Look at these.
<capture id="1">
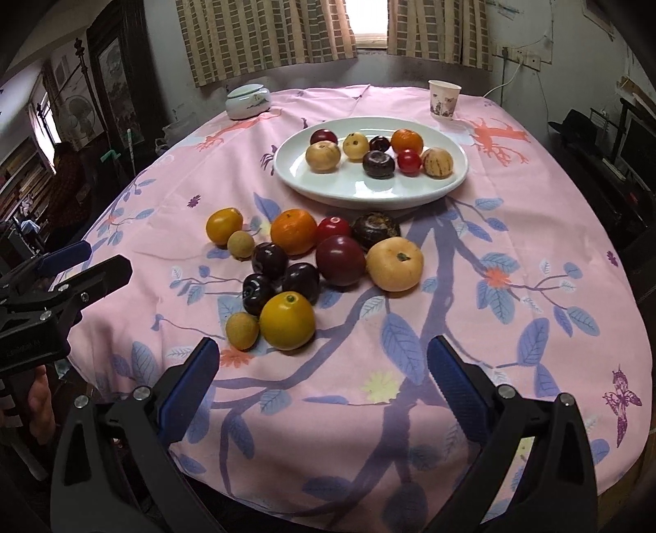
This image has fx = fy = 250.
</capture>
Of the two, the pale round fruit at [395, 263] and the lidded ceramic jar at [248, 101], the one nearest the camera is the pale round fruit.
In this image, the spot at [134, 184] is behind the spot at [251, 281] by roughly 8.9 inches.
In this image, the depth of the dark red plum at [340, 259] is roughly 7.4 inches.
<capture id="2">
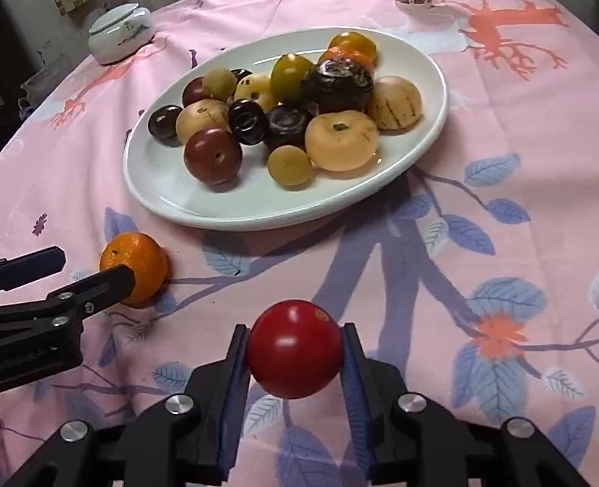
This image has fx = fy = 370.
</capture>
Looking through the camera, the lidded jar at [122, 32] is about 20.3 inches away.
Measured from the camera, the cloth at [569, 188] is 7.1 inches away.
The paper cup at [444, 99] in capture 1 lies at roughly 15.6 inches from the camera.
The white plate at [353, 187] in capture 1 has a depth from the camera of 11.3 inches.
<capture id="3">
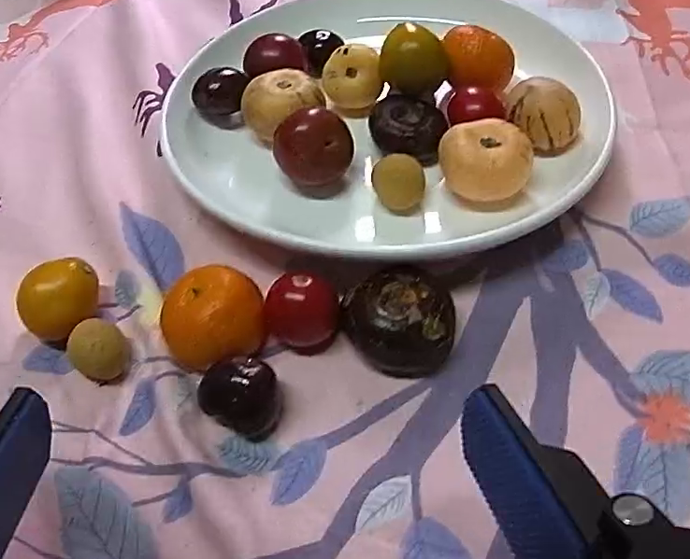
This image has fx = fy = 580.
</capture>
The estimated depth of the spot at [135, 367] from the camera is 9.5 inches.
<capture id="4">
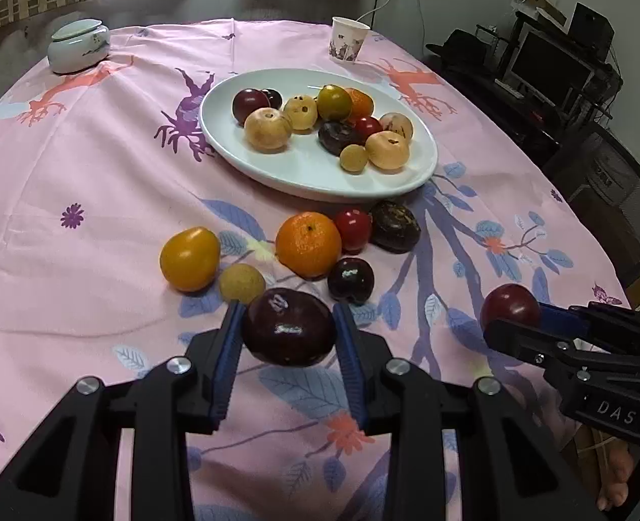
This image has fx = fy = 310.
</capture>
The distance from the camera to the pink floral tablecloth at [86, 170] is 9.1 inches.
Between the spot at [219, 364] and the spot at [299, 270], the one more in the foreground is the spot at [219, 364].
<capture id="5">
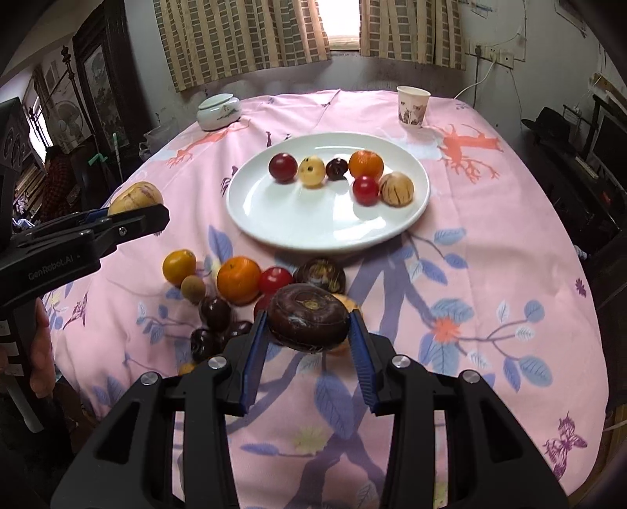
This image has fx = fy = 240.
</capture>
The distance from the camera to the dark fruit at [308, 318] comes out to 4.2 inches.
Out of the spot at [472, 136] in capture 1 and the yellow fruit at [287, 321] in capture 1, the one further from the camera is the spot at [472, 136] in capture 1.
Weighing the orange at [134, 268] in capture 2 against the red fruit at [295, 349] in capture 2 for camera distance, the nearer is the red fruit.
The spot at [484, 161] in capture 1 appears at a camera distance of 12.0 inches.
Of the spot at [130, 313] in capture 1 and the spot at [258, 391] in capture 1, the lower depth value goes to the spot at [258, 391] in capture 1.
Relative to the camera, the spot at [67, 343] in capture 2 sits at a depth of 4.7 inches.
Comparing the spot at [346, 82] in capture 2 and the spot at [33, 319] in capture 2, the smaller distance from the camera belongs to the spot at [33, 319] in capture 2.
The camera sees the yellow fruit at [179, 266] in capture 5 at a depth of 9.1 inches.
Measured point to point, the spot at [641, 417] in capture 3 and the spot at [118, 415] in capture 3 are 8.5 inches apart.
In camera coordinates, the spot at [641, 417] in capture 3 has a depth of 8.1 inches.
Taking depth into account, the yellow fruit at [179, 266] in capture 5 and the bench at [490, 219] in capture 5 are 14.4 inches apart.
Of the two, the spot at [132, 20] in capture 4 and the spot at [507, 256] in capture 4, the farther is the spot at [132, 20] in capture 4.
